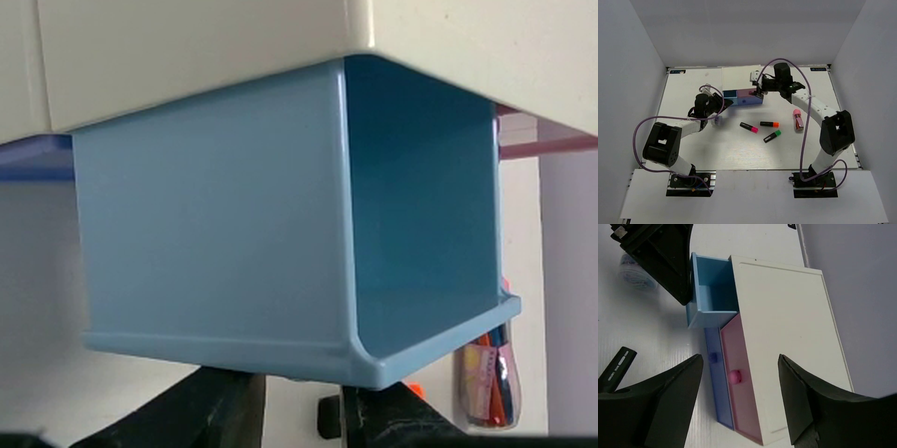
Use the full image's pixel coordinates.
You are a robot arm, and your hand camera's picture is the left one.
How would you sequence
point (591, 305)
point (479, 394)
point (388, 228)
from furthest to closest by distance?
point (591, 305), point (479, 394), point (388, 228)

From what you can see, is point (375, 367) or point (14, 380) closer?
point (375, 367)

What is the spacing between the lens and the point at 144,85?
11.0 centimetres

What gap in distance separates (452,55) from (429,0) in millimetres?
11

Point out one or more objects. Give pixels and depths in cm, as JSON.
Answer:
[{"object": "open light blue drawer", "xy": [231, 238], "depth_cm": 10.2}]

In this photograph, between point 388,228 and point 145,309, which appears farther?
point 388,228

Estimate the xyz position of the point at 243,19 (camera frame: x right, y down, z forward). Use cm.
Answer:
(-0.9, -3.2, 9.6)

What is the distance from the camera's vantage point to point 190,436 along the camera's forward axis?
0.250 ft

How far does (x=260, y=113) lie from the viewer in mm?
97

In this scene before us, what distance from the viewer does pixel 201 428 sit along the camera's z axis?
80 millimetres

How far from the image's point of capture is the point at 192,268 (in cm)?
10.8

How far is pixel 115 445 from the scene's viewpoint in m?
0.072

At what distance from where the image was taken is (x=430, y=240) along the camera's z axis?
0.157m

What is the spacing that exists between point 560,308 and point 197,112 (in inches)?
29.50

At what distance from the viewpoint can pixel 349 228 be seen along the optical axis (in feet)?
0.294

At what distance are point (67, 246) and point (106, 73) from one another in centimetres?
12.1

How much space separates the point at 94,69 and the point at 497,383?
0.437 m

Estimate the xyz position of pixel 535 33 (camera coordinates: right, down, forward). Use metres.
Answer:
(0.061, -0.049, 0.154)
